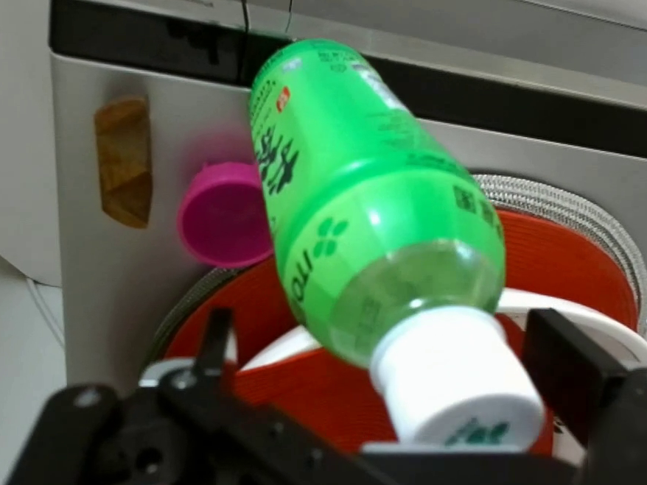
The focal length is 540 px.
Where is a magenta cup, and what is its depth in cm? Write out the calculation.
Pixel: (224, 214)
Endpoints: (211, 163), (230, 268)
Size in pixels = √((230 − 211)² + (268 − 163)²) = 107 px
True size ≈ 5.9 cm
Depth = focal length × true size ÷ size in pixels = 540 × 5.9 ÷ 107 = 29.8 cm
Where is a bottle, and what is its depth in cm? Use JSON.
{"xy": [374, 191], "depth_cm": 14.0}
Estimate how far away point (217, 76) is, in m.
0.266
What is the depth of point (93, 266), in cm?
33.4
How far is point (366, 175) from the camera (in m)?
0.145
